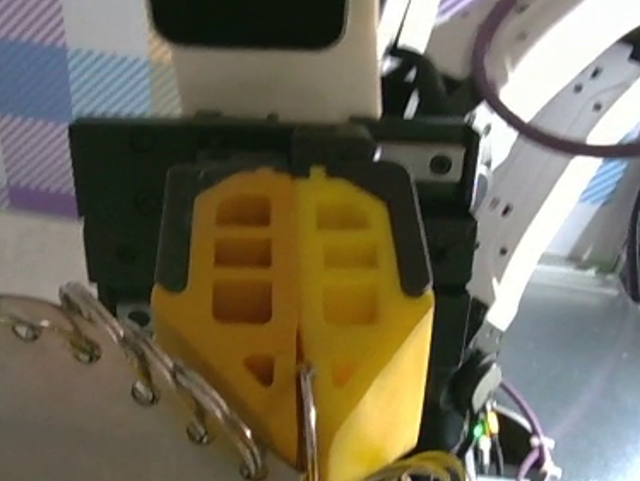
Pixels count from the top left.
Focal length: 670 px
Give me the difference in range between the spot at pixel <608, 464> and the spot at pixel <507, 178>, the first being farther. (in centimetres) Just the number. 10
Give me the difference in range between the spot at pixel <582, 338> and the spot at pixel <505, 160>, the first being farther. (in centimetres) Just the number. 24
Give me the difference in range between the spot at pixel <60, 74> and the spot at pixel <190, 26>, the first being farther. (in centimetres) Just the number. 61
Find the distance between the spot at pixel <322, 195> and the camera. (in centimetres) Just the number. 14
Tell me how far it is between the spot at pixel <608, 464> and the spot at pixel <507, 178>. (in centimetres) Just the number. 27
